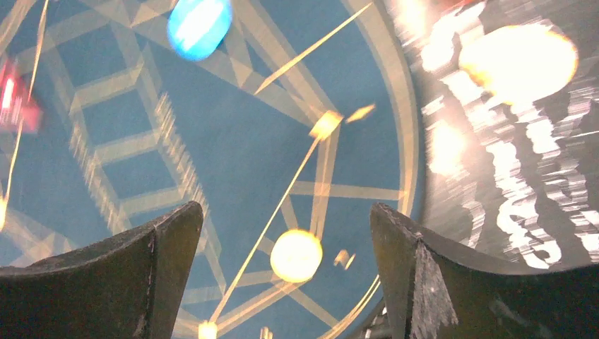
Question: In this picture, how far from the camera is the spot at pixel x=467, y=275?
A: 65 mm
B: 126 mm
Answer: A

Question: From where this photo was taken, how far away is the spot at pixel x=414, y=94?
A: 264 mm
B: 720 mm
C: 1189 mm
D: 436 mm
Answer: A

Question: Looking at this photo, what's the depth of the spot at pixel x=362, y=85?
A: 466 mm
B: 266 mm
Answer: B

